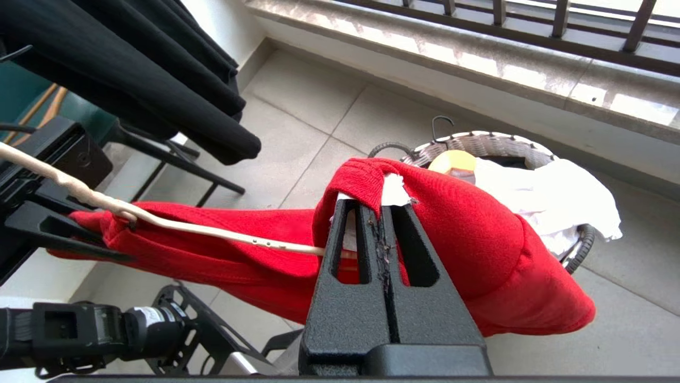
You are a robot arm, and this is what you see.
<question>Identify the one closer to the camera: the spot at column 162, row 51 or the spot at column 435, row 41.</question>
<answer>The spot at column 162, row 51.</answer>
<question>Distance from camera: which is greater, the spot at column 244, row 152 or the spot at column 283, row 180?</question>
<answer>The spot at column 283, row 180.</answer>
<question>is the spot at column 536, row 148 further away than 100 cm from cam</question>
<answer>No.</answer>
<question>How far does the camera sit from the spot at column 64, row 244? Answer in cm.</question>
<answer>Approximately 19.8 cm.</answer>
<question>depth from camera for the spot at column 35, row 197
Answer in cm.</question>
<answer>Approximately 20.8 cm.</answer>
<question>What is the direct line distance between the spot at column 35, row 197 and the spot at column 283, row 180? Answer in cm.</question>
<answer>Approximately 112.5 cm.</answer>
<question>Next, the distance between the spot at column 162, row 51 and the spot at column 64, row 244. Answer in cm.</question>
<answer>Approximately 43.7 cm.</answer>
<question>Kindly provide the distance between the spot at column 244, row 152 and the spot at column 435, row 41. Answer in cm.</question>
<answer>Approximately 58.6 cm.</answer>
